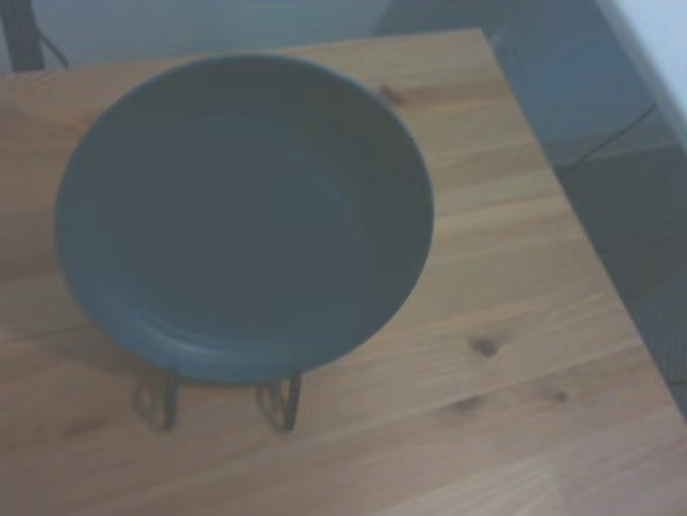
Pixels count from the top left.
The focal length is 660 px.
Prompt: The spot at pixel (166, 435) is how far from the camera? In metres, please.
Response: I'd estimate 0.406 metres.

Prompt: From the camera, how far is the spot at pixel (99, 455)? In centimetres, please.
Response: It's about 39.3 centimetres away.

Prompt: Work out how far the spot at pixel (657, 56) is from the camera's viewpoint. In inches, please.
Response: It's about 26.9 inches away.

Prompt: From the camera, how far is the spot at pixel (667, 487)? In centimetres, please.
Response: 46.4 centimetres, roughly.

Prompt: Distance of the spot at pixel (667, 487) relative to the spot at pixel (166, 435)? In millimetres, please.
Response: roughly 342 millimetres

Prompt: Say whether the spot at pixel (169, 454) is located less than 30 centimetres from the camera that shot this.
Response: No.

